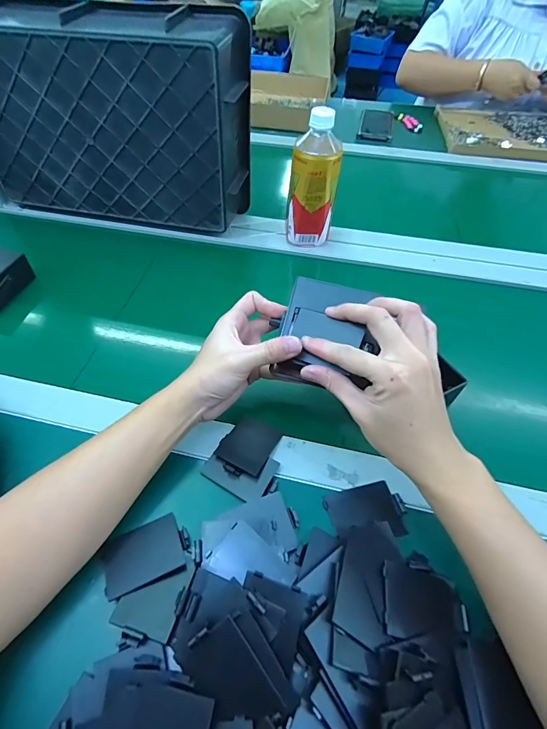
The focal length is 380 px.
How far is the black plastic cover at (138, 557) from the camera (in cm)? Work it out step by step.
Opposite edges: (103, 570), (184, 533)
Real size ≈ 7.2 cm
Size in pixels = √((184 - 103)² + (570 - 533)²) = 89 px
Depth = focal length · real size / size in pixels = 380 · 7.2 / 89 = 30.7 cm
